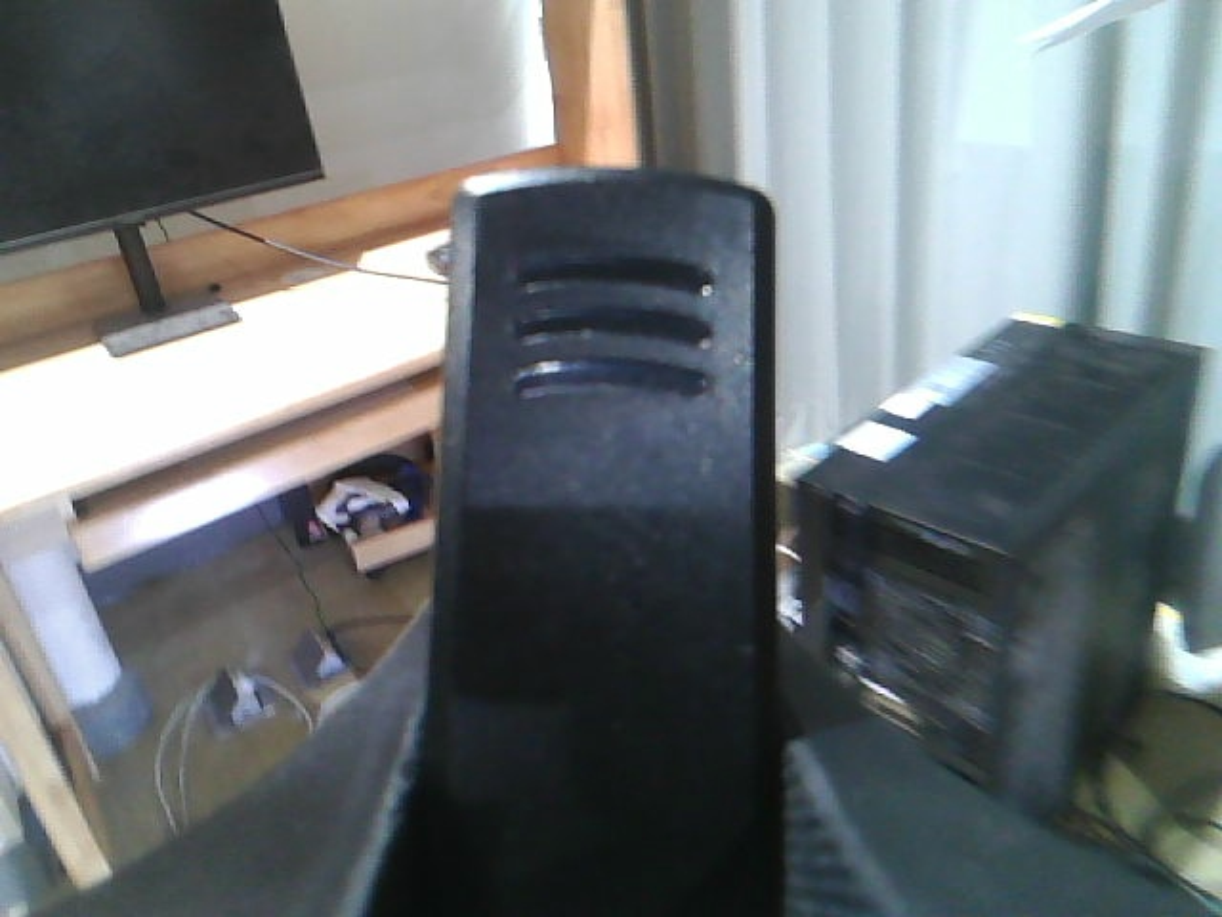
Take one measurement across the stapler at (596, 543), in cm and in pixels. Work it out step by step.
Real span ≈ 3.5 cm
Endpoints: (436, 543), (772, 543)
Span in the image = 772 - 436 = 336 px
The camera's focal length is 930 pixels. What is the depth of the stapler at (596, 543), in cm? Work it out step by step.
Depth = focal length · real span / span in the image = 930 · 3.5 / 336 = 9.7 cm
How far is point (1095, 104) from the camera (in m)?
1.298
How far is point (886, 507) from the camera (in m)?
0.970
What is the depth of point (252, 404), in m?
1.021
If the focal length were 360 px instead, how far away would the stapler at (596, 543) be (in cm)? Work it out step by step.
Depth = focal length · real span / span in the image = 360 · 3.5 / 336 = 3.8 cm
